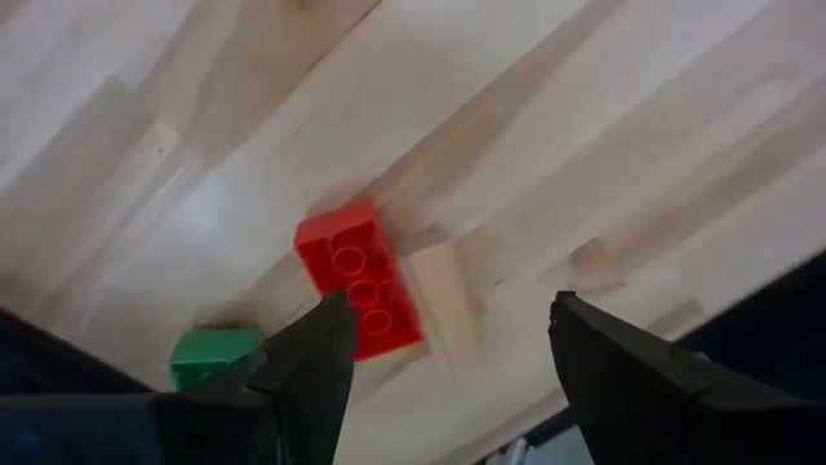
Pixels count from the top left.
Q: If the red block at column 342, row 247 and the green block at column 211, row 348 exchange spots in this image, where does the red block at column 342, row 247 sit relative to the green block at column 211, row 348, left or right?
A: Left
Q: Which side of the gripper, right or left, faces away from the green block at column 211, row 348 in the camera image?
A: Right
